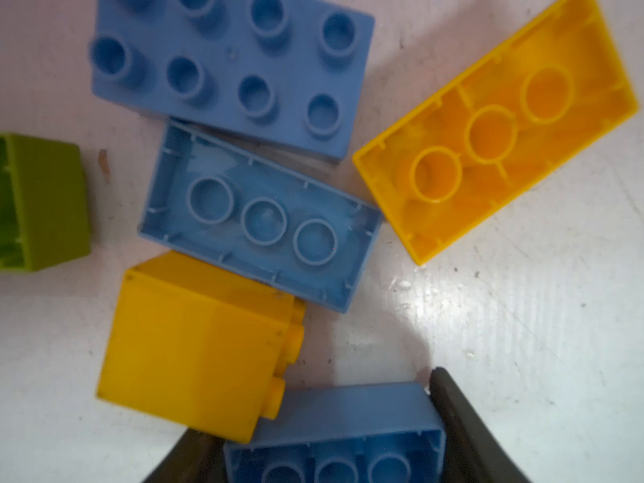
**Which is closer: the yellow lego at [193, 351], the spot at [491, 385]?**
The closer one is the yellow lego at [193, 351].

**Please estimate how far the spot at [441, 21] lies from the yellow lego at [193, 351]. Roughly is fine.**
Best guess: 11 cm.

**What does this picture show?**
It shows blue, yellow and green plastic toy bricks on a whitish surface, with dark gripper fingers around a blue brick at the bottom edge.

**For the log: distance between the spot at [15, 144] and the spot at [129, 412]? Roughly is fine.**
Somewhere around 9 cm.

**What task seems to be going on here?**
The gripper seems to be picking up or moving a blue toy brick among other scattered bricks.

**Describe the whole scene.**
Several plastic building bricks in blue, yellow and green lie on a pale surface with a few small specks and marks on it. Some are turned over so their hollow undersides with round tubes show, while a blue one at the top has its studs facing up. At the bottom, dark gripper fingers are on either side of a blue brick, next to a yellow brick lying on its side.

**What is the depth value of the spot at [15, 144]? Roughly is fine.**
Depth: 6 cm.

